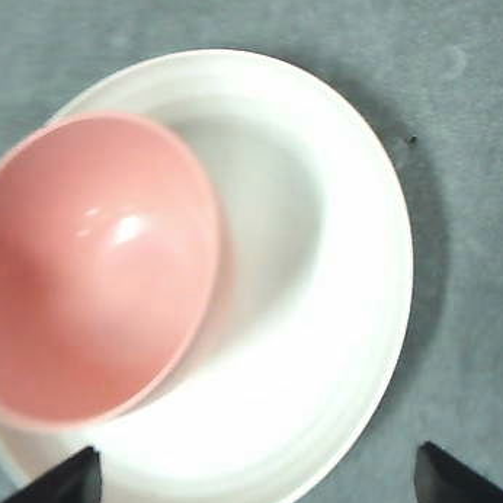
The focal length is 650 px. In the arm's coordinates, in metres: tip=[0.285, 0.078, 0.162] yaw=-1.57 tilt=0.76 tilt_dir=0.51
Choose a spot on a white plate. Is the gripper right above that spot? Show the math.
White plate: pixel (278, 387)
Where the gripper would land: (408, 481)
Offset right in the picture ≈ -0.046 m
Offset up in the picture ≈ 0.036 m
Picture right, in the arm's axes = (cos(yaw), sin(yaw)) = (cos(-1.57), sin(-1.57)) = (0.001, -1.000)
Picture up, in the arm's axes = (-sin(yaw), cos(yaw)) = (1.000, 0.001)
Move = offset right × picture right + offset up × picture up = -0.046 × (0.001, -1.000) + 0.036 × (1.000, 0.001) = (0.036, 0.046) m
Goal = tip + move = (0.285, 0.078) + (0.036, 0.046) = (0.321, 0.124) m
Length of the move = √(0.036² + 0.046²) = 0.058 m
Lined up (within 0.02 m)? 0.058 ≥ 0.02, so no
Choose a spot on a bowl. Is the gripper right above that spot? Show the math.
Bowl: pixel (80, 260)
Where the gripper would land: (408, 481)
Offset right in the picture ≈ -0.140 m
Offset up in the picture ≈ 0.097 m
Picture right, in the arm's axes = (cos(yaw), sin(yaw)) = (cos(-1.57), sin(-1.57)) = (0.001, -1.000)
Picture up, in the arm's axes = (-sin(yaw), cos(yaw)) = (1.000, 0.001)
Move = offset right × picture right + offset up × picture up = -0.140 × (0.001, -1.000) + 0.097 × (1.000, 0.001) = (0.097, 0.140) m
Goal = tip + move = (0.285, 0.078) + (0.097, 0.140) = (0.382, 0.218) m
Length of the move = √(0.097² + 0.140²) = 0.170 m
Lined up (within 0.02 m)? 0.170 ≥ 0.02, so no
